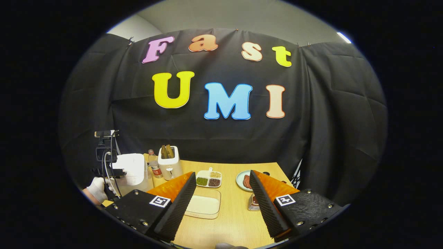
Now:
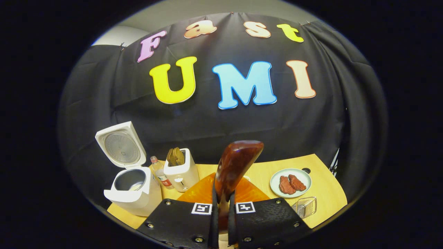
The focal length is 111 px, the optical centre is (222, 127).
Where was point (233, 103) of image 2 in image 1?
[215, 115]
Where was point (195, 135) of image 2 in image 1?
[181, 136]
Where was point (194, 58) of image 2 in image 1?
[192, 73]
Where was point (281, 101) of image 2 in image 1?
[254, 118]
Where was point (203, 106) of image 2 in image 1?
[192, 114]
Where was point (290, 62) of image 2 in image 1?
[269, 86]
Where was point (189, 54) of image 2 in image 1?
[189, 68]
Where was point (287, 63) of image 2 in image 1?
[267, 87]
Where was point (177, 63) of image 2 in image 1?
[177, 75]
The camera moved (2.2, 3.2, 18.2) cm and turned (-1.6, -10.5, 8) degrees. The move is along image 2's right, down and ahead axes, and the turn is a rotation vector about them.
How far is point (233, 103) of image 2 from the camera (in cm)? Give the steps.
In image 1: (215, 115)
Lens distortion: small
Corrected for the turn = (215, 115) rotated by (1.6, 10.5, -8) degrees = (234, 111)
Parallax in y = 111 - 103 = 8 px, too small to triangulate
Depth ≈ 61.4 cm
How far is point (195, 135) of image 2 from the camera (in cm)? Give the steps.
In image 1: (181, 136)
Lens distortion: small
Corrected for the turn = (181, 136) rotated by (1.6, 10.5, -8) degrees = (204, 136)
Parallax in x = 204 - 195 = 9 px, too small to triangulate
Depth ≈ 67.1 cm
